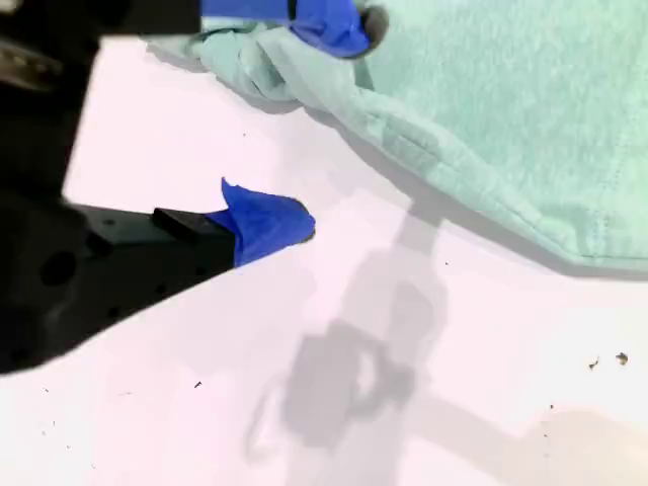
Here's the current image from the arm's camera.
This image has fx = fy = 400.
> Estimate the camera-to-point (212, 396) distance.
7.7 inches
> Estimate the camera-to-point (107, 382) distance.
9.3 inches
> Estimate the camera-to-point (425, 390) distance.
6.0 inches
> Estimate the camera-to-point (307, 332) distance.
7.1 inches
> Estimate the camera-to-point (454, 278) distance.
6.0 inches
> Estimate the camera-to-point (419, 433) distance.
5.9 inches
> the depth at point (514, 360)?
5.5 inches
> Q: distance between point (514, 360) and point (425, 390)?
1.4 inches
